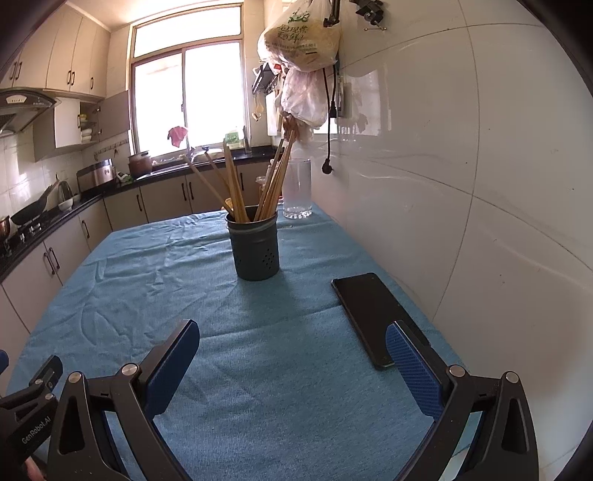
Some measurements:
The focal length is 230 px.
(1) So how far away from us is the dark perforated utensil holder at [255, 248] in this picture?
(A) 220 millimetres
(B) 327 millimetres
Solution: B
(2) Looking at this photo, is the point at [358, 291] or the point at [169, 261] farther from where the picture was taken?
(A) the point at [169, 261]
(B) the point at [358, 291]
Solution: A
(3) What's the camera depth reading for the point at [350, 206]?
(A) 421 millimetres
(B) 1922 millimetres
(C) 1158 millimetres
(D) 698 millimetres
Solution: D
